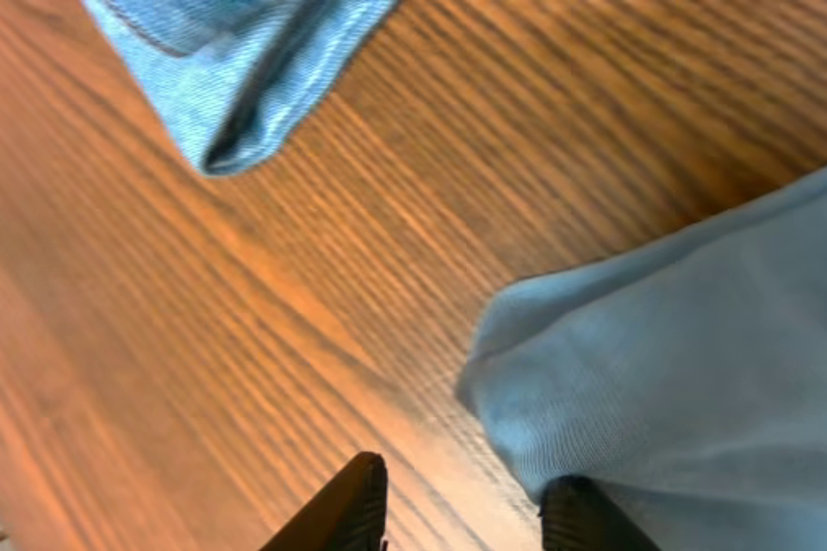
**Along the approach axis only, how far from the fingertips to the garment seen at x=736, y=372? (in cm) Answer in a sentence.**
Projected onto the approach axis, the distance from the fingertips to the garment seen at x=736, y=372 comes to 1.0 centimeters.

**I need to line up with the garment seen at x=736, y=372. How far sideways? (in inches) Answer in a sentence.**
The left-right offset of the garment seen at x=736, y=372 with respect to the end effector is 2.0 inches to the right.

